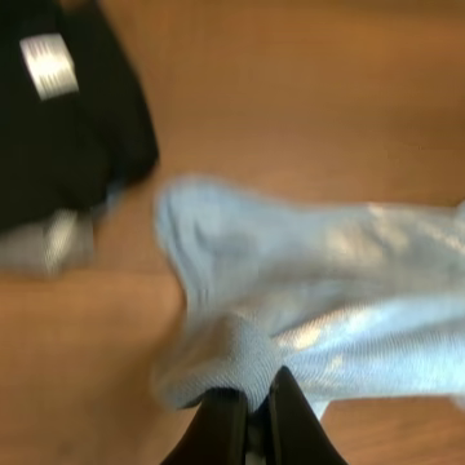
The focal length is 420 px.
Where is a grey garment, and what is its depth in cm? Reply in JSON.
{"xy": [406, 301], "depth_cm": 46.8}
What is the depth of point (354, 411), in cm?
45.4
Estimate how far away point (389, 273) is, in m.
0.492
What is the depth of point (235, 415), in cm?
6.9
